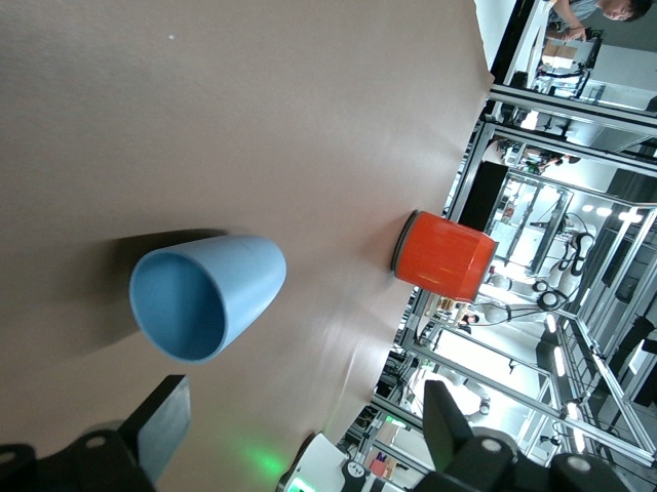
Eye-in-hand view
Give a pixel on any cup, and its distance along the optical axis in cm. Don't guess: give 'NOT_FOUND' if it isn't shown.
(208,295), 32 cm
